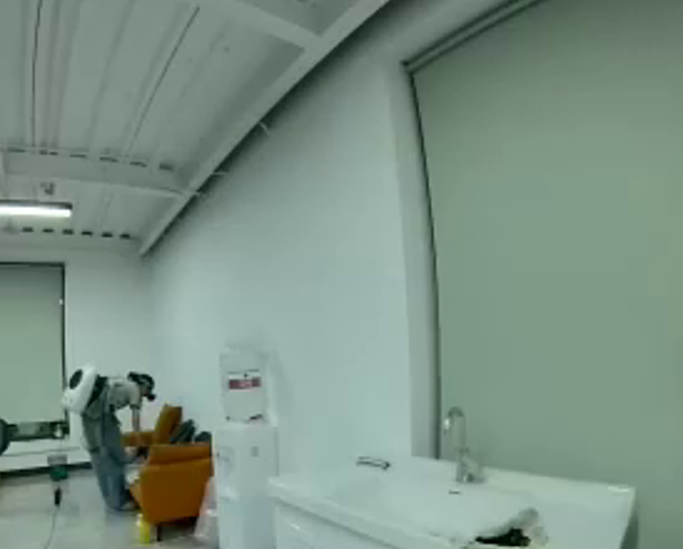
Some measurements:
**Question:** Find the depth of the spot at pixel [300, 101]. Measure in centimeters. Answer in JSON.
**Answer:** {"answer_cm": 225.1}

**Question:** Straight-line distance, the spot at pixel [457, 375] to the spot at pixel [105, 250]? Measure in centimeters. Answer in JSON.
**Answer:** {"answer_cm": 479.1}

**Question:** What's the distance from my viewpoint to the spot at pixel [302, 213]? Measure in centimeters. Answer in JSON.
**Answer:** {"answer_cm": 209.7}

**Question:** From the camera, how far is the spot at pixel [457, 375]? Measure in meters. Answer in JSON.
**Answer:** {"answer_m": 1.433}

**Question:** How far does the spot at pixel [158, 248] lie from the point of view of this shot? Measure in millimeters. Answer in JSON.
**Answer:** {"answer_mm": 4546}

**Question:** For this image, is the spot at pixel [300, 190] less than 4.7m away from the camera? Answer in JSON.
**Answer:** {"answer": true}

